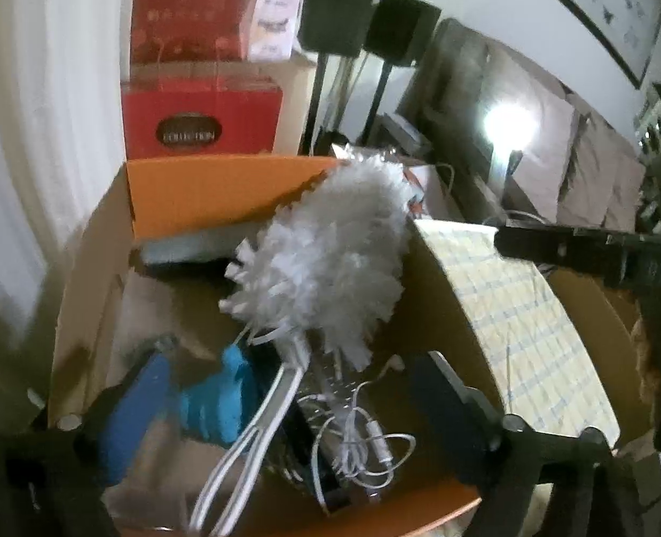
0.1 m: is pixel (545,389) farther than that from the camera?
Yes
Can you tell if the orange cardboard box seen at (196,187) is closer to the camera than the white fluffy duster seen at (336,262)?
No
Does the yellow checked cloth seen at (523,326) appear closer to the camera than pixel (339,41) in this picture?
Yes
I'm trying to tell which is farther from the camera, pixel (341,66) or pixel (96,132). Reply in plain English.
Pixel (341,66) sits farther back.
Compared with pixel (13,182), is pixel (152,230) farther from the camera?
Yes
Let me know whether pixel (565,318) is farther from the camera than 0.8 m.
No
